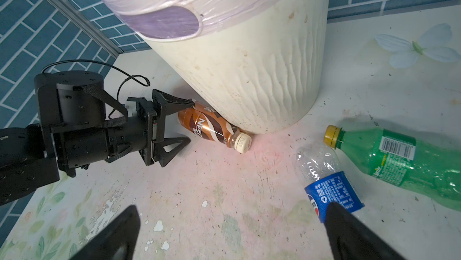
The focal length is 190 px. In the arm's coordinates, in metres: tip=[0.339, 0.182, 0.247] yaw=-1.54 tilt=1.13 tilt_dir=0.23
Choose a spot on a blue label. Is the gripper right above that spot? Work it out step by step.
Blue label: at (331, 189)
Where the gripper would land: (291, 236)
Offset right in the image ≈ 0.063 m
Offset up in the image ≈ 0.042 m
Image right, in the arm's axes = (cos(yaw), sin(yaw)) = (cos(-1.54), sin(-1.54)) = (0.031, -1.000)
Image up, in the arm's axes = (-sin(yaw), cos(yaw)) = (1.000, 0.031)
Move = offset right × image right + offset up × image up = 0.063 × (0.031, -1.000) + 0.042 × (1.000, 0.031) = (0.044, -0.062) m
Target = tip + move = (0.339, 0.182) + (0.044, -0.062) = (0.383, 0.120) m
Distance to move = √(0.044² + (-0.062)²) = 0.076 m
Lined up (within 0.02 m)? 0.076 ≥ 0.02, so no
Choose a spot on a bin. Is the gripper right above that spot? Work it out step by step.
Bin: at (247, 61)
Where the gripper would land: (291, 236)
Offset right in the image ≈ 0.009 m (measured parallel to the ground, though from here the point appears left of the landing spot)
Offset up in the image ≈ 0.132 m
Image right, in the arm's axes = (cos(yaw), sin(yaw)) = (cos(-1.54), sin(-1.54)) = (0.031, -1.000)
Image up, in the arm's axes = (-sin(yaw), cos(yaw)) = (1.000, 0.031)
Move = offset right × image right + offset up × image up = 0.009 × (0.031, -1.000) + 0.132 × (1.000, 0.031) = (0.132, -0.005) m
Target = tip + move = (0.339, 0.182) + (0.132, -0.005) = (0.471, 0.177) m
Distance to move = √(0.132² + (-0.005)²) = 0.132 m
Lined up (within 0.02 m)? 0.132 ≥ 0.02, so no
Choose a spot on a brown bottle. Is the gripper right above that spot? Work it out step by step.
Brown bottle: at (212, 130)
Where the gripper would land: (291, 236)
Offset right in the image ≈ -0.103 m
Offset up in the image ≈ 0.153 m
Image right, in the arm's axes = (cos(yaw), sin(yaw)) = (cos(-1.54), sin(-1.54)) = (0.031, -1.000)
Image up, in the arm's axes = (-sin(yaw), cos(yaw)) = (1.000, 0.031)
Move = offset right × image right + offset up × image up = -0.103 × (0.031, -1.000) + 0.153 × (1.000, 0.031) = (0.150, 0.108) m
Target = tip + move = (0.339, 0.182) + (0.150, 0.108) = (0.489, 0.290) m
Distance to move = √(0.150² + 0.108²) = 0.185 m
Lined up (within 0.02 m)? 0.185 ≥ 0.02, so no
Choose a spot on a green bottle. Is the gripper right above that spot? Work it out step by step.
Green bottle: at (421, 168)
Where the gripper would land: (291, 236)
Offset right in the image ≈ 0.160 m
Offset up in the image ≈ 0.053 m
Image right, in the arm's axes = (cos(yaw), sin(yaw)) = (cos(-1.54), sin(-1.54)) = (0.031, -1.000)
Image up, in the arm's axes = (-sin(yaw), cos(yaw)) = (1.000, 0.031)
Move = offset right × image right + offset up × image up = 0.160 × (0.031, -1.000) + 0.053 × (1.000, 0.031) = (0.058, -0.158) m
Target = tip + move = (0.339, 0.182) + (0.058, -0.158) = (0.397, 0.024) m
Distance to move = √(0.058² + (-0.158)²) = 0.168 m
Lined up (within 0.02 m)? 0.168 ≥ 0.02, so no
